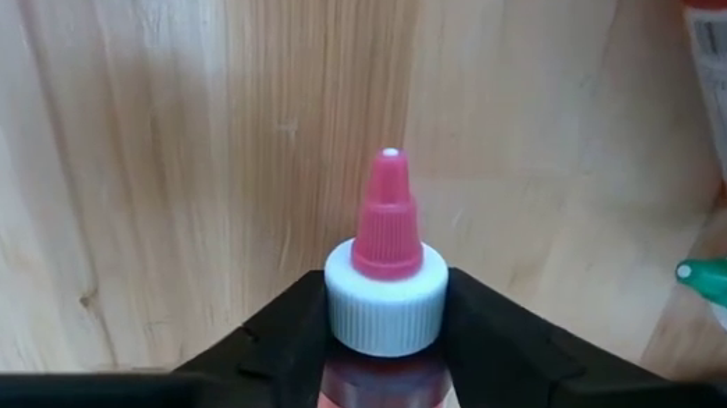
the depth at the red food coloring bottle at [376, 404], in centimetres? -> 9.2 cm
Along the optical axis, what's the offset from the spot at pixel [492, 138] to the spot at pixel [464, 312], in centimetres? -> -2.2 cm
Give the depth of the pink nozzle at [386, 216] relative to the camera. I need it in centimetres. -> 8.8 cm
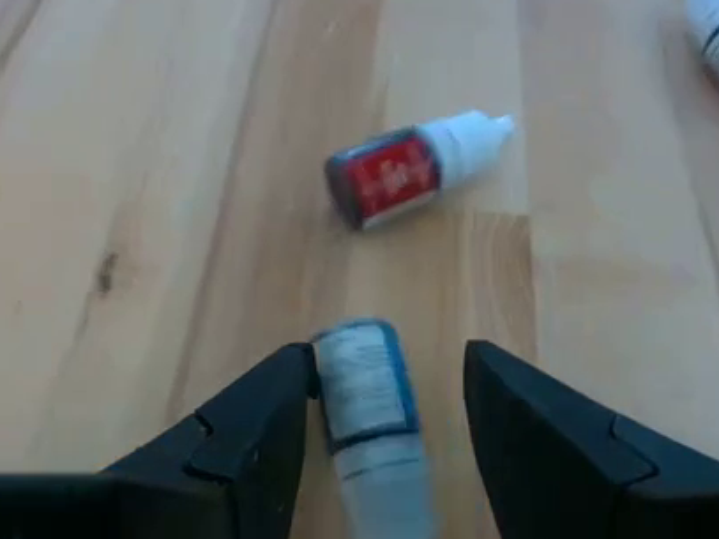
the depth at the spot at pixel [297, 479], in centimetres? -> 9.3 cm
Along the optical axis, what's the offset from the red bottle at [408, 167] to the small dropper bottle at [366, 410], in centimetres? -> -2.9 cm
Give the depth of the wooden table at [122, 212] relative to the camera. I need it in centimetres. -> 14.5 cm
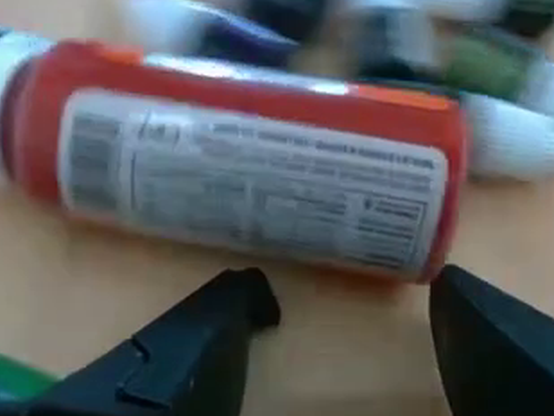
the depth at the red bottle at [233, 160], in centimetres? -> 9.6 cm
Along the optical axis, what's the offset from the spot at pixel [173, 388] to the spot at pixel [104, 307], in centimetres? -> 4.8 cm
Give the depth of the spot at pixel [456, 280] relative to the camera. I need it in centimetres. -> 9.6 cm
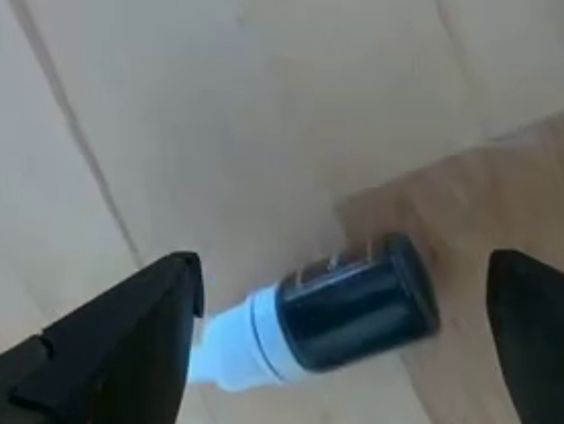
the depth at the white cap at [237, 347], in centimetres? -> 12.7 cm
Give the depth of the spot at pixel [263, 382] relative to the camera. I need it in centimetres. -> 12.9 cm
